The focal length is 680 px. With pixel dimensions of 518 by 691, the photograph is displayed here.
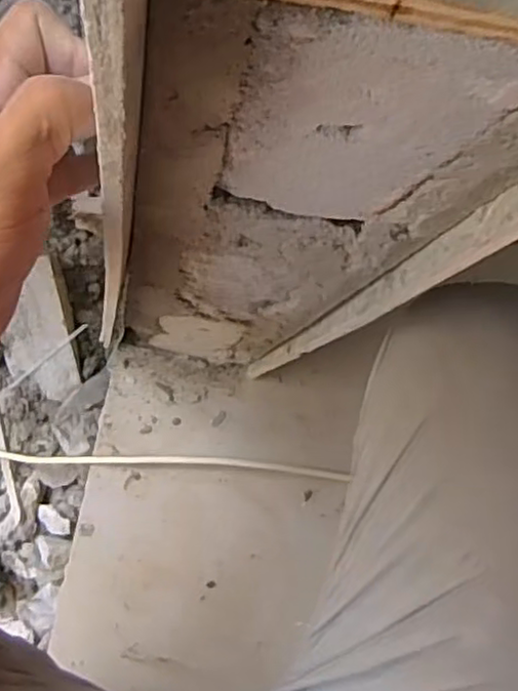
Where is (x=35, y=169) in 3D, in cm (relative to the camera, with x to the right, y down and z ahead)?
(-7.3, -5.7, 21.4)

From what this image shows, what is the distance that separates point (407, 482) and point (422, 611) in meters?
0.07

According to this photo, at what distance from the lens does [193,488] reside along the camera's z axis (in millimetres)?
688

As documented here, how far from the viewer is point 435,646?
16.10 inches

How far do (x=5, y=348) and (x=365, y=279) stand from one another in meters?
0.49

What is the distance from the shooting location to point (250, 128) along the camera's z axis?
22.3 cm

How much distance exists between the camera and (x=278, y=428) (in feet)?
2.34

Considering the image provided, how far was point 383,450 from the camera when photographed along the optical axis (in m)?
0.42

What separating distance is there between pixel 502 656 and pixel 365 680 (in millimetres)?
83

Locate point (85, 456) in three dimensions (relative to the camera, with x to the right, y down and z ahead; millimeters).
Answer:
(-180, 115, 689)

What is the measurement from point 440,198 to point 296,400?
48.7cm

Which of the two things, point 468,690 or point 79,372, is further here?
point 79,372

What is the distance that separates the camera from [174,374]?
0.70 metres

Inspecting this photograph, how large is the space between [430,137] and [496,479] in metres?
0.23

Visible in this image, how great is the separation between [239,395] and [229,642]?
245 mm

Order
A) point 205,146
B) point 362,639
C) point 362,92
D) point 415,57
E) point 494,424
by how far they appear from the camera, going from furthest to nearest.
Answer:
point 362,639 > point 494,424 > point 205,146 > point 362,92 > point 415,57

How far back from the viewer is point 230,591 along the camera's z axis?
27.03 inches

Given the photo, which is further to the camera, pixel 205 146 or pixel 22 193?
pixel 205 146

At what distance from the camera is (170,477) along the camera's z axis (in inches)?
26.92

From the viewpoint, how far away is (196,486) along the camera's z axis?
688 millimetres

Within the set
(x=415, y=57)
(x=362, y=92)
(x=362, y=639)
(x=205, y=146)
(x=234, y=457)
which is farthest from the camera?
(x=234, y=457)

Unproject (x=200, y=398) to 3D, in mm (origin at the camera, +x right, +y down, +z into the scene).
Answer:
(-62, 54, 701)

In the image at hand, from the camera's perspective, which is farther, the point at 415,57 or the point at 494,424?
the point at 494,424
